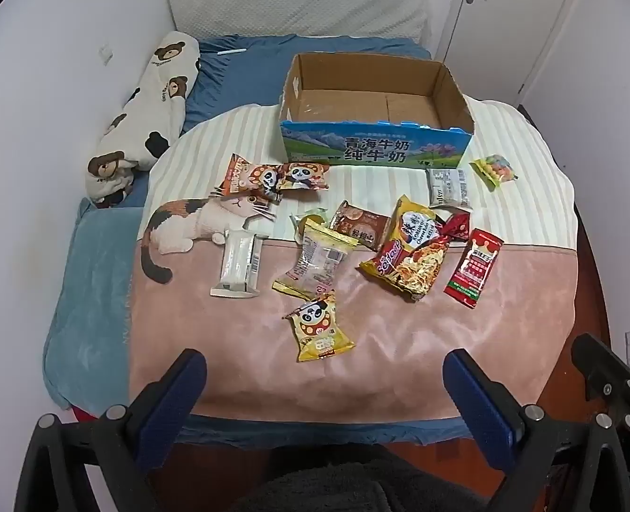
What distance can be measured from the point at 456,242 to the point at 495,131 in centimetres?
32.6

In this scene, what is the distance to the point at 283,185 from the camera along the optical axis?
0.465m

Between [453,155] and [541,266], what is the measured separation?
0.261m

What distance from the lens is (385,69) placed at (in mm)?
497

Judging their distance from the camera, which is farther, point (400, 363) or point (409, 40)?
point (409, 40)

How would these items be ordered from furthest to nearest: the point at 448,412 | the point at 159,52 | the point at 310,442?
the point at 159,52 → the point at 310,442 → the point at 448,412

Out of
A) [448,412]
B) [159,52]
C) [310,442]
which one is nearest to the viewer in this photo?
[448,412]

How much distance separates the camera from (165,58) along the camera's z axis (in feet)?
3.399

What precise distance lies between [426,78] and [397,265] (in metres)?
0.424

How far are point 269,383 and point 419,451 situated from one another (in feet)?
3.435

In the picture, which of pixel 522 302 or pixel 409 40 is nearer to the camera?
pixel 522 302

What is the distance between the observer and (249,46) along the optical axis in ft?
4.078

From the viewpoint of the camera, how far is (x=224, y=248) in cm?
45.6

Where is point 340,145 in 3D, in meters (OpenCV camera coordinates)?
(0.041, -0.183, 0.452)

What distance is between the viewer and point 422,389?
0.371 metres

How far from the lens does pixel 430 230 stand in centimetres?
42.2

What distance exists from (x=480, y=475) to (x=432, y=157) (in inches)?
56.05

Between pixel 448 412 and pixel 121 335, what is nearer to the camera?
pixel 448 412

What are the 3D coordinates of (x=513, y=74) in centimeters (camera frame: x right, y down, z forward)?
(151.5, -143.1, 148.8)

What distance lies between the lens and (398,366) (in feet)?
1.254

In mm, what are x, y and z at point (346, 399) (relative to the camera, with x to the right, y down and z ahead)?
(46, 210, 384)

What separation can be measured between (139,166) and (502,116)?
1140 millimetres

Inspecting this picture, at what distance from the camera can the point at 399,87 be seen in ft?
1.749
